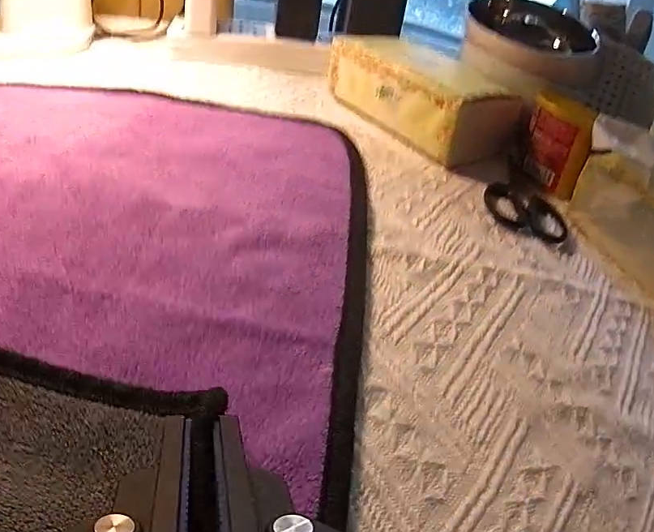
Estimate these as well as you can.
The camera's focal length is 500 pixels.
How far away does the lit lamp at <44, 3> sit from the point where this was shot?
The camera is separated from the lit lamp at <44, 3> by 36.3 centimeters.
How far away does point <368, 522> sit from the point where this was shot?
The camera is separated from point <368, 522> by 13.3 centimeters.
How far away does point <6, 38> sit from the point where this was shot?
The camera is separated from point <6, 38> by 36.4 centimeters.
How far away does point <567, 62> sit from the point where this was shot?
The camera is separated from point <567, 62> by 32.9 centimeters.
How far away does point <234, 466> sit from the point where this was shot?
The camera is separated from point <234, 466> by 9.2 centimeters.
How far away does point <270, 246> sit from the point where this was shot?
The camera is separated from point <270, 246> by 21.3 centimeters.
